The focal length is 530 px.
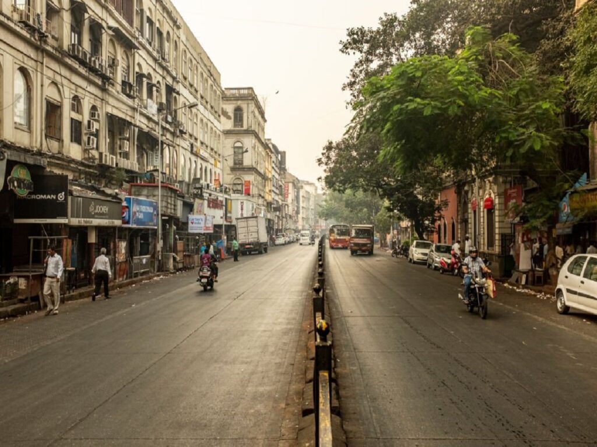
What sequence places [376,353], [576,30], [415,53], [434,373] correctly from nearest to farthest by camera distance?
[434,373] < [376,353] < [576,30] < [415,53]

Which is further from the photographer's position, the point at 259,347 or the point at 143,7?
the point at 143,7

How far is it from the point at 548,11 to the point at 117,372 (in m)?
23.0

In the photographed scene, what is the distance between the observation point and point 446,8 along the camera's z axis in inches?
1127

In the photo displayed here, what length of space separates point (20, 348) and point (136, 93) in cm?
2333

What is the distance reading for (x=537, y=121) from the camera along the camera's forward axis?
1698cm

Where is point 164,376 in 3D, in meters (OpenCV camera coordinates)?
(-1.91, 2.18, 7.55)

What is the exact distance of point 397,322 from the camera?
39.8 ft

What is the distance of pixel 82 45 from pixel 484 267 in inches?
782

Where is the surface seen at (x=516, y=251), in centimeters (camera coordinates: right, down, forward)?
(1014, 131, 2461)

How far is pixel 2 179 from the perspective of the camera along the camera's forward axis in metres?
15.7

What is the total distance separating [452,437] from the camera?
206 inches

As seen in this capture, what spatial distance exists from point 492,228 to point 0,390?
33110mm

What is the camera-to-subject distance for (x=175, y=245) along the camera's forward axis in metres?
32.2

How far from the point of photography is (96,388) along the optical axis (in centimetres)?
697

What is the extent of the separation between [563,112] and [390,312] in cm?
1206

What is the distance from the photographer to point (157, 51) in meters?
34.5

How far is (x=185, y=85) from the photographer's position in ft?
139

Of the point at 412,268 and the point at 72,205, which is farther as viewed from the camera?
the point at 412,268

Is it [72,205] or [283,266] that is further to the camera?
[283,266]

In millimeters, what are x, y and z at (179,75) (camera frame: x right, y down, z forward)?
(-9131, -11375, 40781)

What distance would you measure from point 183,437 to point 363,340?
537 centimetres

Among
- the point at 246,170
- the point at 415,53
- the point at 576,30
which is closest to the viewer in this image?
the point at 576,30
